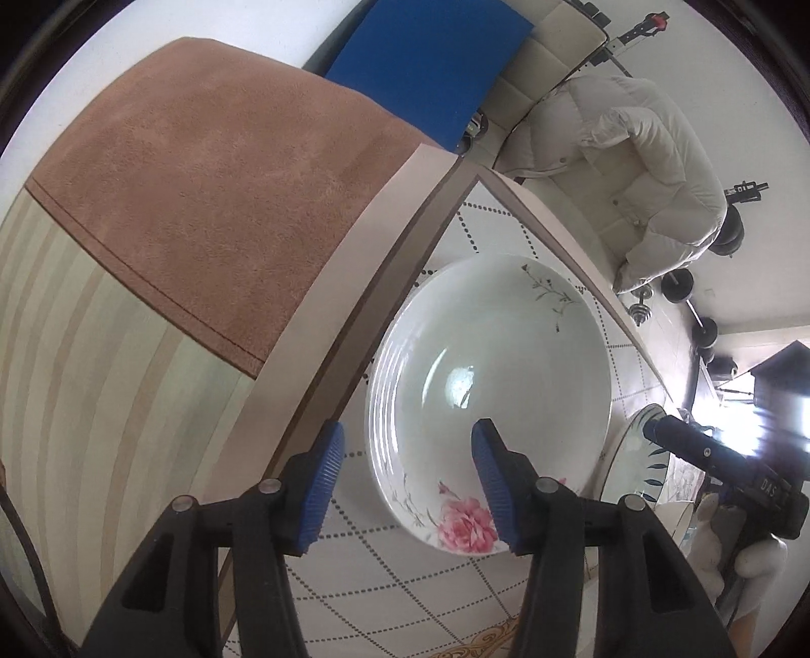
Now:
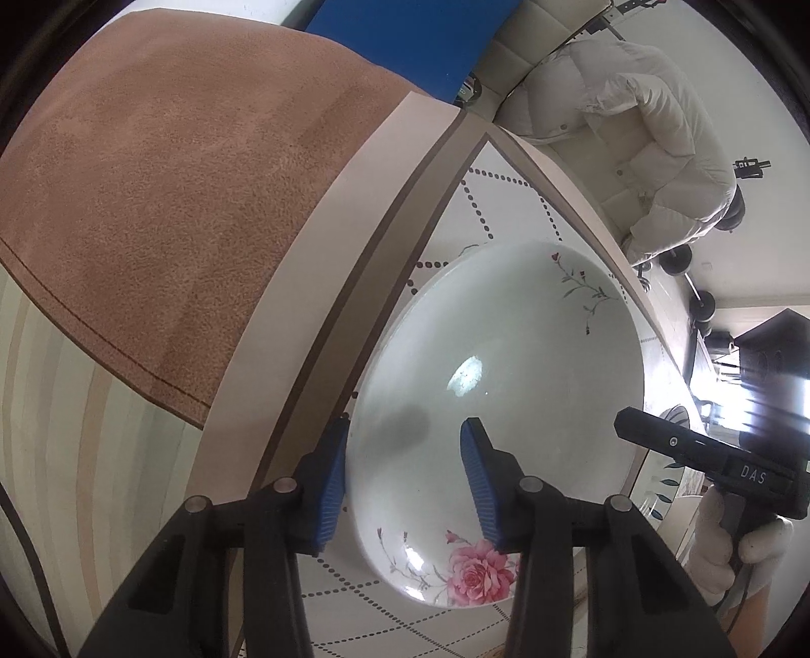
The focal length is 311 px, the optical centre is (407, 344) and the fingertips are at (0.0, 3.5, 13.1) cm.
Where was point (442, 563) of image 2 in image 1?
[434, 510]
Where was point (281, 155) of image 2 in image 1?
[326, 186]
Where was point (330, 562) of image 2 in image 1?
[341, 504]
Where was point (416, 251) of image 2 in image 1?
[421, 262]
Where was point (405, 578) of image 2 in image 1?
[403, 510]
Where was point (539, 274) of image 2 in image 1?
[514, 281]
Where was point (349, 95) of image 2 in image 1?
[376, 143]
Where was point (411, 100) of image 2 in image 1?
[421, 150]
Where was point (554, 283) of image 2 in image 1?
[526, 289]
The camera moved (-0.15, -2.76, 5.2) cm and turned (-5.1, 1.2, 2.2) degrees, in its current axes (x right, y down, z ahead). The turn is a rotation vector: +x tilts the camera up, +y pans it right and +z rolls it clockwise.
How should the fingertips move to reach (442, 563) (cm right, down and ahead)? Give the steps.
Same point in image 1: (434, 510)
Lens distortion: too large to triangulate
Depth ≈ 13.3 cm
Right of the camera ≈ 1.8 cm
Down from the camera ≈ 11.5 cm
From the fingertips = (right, down, depth) - fingertips = (1.8, 11.5, 13.3) - (0.0, 3.5, 13.1) = (1.8, 8.0, 0.2) cm
If I closed now, would that point be between the fingertips? no
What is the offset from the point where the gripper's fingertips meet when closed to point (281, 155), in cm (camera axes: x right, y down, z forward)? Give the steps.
Same point in image 1: (326, 186)
Lens distortion: too large to triangulate
Depth ≈ 11.7 cm
Right of the camera ≈ -5.9 cm
Down from the camera ≈ -8.9 cm
From the fingertips = (right, down, depth) - fingertips = (-5.9, -8.9, 11.7) - (0.0, 3.5, 13.1) = (-5.9, -12.4, -1.4) cm
If I closed now, would that point be between the fingertips? no
